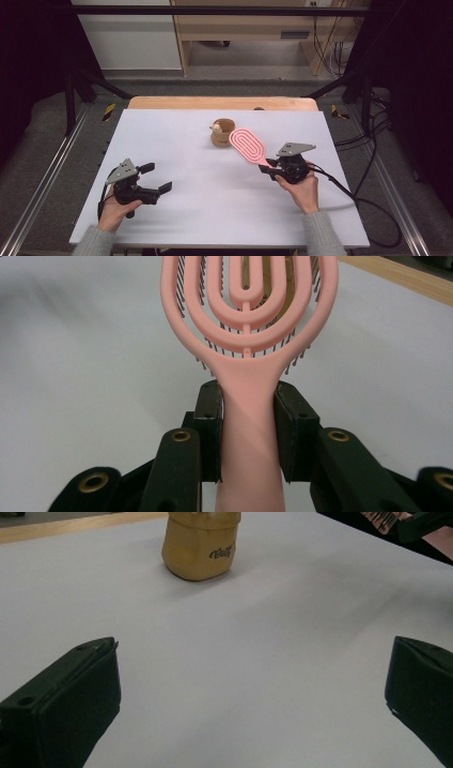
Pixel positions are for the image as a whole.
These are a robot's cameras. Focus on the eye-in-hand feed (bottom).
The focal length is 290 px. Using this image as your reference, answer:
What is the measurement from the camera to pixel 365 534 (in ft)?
1.846

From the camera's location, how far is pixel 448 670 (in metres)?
0.071

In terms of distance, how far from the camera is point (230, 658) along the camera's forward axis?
236mm

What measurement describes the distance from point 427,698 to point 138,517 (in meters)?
0.507

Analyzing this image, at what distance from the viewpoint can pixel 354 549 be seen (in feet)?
1.595

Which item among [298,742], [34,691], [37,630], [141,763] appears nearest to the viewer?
[34,691]

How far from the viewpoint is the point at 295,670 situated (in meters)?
0.238

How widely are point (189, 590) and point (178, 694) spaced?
138mm

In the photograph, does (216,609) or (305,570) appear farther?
(305,570)

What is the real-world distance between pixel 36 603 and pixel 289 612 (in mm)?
241

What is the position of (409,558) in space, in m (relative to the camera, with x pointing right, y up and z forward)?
(0.321, 0.142, 0.496)

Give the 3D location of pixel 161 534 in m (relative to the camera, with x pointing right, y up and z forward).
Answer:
(-0.094, 0.153, 0.403)

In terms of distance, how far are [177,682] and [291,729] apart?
0.280ft

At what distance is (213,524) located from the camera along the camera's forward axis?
277 mm

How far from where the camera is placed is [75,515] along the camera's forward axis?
1.859 metres

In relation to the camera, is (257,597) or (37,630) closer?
(37,630)

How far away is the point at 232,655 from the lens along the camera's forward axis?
23.9cm
